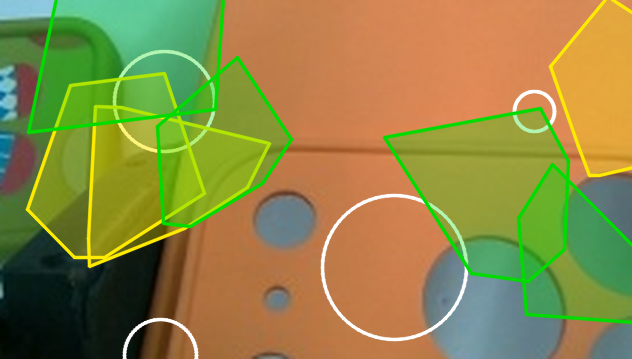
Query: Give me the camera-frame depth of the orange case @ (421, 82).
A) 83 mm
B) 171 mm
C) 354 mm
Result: A) 83 mm
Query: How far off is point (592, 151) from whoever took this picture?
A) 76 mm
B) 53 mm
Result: A) 76 mm
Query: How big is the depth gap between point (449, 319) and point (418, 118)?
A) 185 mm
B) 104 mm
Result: B) 104 mm
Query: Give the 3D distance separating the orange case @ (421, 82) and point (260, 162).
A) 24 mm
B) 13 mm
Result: A) 24 mm
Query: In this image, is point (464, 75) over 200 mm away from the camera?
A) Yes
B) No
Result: B) No
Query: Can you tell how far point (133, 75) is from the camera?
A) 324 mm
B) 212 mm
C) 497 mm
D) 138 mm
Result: B) 212 mm
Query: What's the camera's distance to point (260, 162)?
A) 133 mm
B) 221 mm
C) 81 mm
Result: C) 81 mm
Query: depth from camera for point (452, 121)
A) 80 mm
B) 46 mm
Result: A) 80 mm
